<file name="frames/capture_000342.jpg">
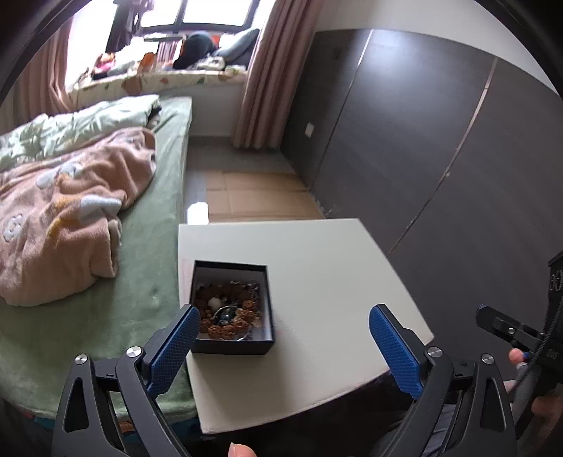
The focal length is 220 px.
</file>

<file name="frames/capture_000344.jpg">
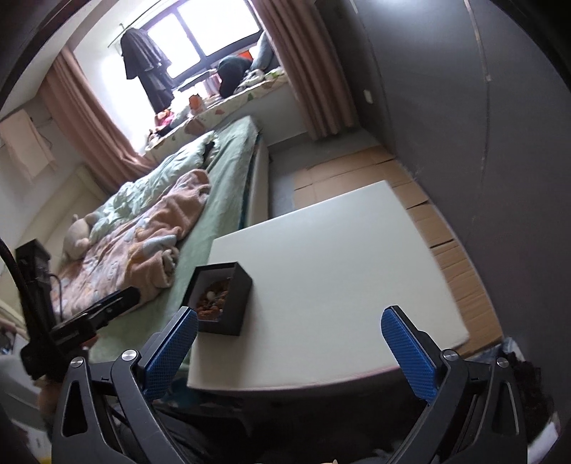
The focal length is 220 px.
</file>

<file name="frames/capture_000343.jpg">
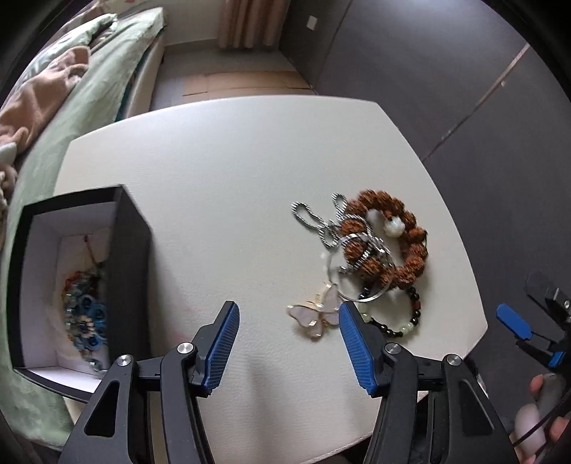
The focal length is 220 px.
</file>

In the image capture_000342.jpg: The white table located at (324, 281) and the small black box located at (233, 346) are two hundred sixteen millimetres apart.
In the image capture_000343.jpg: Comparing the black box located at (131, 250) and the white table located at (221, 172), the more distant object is the white table.
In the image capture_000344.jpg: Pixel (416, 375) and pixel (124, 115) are two thousand seven hundred twenty-six millimetres apart.
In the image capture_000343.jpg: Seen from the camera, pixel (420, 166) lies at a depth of two hundred thirty-six millimetres.
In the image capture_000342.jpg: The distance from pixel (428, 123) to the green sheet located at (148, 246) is nine hundred sixty-four millimetres.
